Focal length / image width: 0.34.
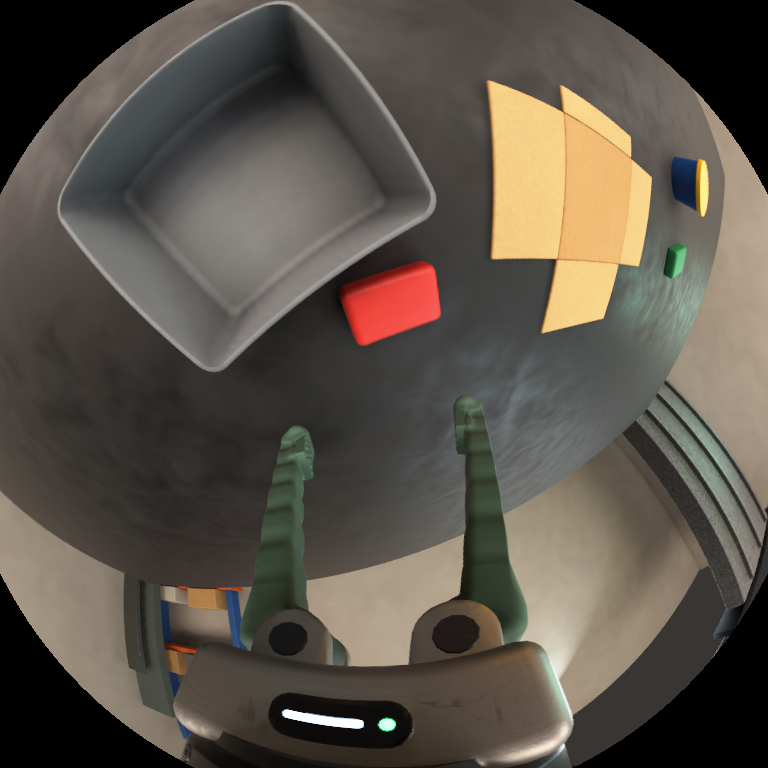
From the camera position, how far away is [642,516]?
1710 mm

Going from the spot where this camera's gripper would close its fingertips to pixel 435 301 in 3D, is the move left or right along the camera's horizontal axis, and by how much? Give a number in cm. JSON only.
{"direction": "right", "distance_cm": 3.4}

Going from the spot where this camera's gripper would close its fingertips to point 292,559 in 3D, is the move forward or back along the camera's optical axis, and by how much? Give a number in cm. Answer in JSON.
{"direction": "back", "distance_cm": 10.9}

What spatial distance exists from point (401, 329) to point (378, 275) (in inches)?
1.48

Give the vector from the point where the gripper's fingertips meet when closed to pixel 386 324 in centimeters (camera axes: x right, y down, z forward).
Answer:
(0.3, -6.6, -1.5)

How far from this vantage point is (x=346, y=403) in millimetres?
213

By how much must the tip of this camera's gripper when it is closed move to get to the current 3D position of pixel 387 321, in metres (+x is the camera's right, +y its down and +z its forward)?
(0.004, -0.068, -0.016)

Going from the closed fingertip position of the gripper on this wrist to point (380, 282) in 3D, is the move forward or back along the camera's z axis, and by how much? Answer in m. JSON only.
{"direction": "back", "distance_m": 0.032}

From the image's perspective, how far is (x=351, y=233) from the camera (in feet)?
0.371

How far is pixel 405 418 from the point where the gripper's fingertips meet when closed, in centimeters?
8.1

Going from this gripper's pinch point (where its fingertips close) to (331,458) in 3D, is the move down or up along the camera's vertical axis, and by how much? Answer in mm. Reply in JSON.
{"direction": "down", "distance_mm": 47}

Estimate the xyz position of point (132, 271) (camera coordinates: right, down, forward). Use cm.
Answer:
(-10.8, -4.8, 6.5)

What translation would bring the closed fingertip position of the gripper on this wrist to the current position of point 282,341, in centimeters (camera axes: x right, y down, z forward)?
(-6.6, -5.8, -1.0)

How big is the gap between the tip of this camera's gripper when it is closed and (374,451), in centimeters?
10.7

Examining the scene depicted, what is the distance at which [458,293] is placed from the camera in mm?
177

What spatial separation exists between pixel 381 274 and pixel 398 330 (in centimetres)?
3.7

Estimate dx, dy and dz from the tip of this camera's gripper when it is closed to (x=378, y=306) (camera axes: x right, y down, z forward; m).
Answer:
(-0.002, -0.075, -0.024)

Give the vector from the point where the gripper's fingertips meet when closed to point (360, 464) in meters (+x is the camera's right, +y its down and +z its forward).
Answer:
(-0.024, 0.060, 0.106)

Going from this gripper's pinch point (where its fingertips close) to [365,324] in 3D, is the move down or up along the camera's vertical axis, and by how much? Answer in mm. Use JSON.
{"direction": "up", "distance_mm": 65}

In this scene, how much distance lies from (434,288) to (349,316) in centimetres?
5.5
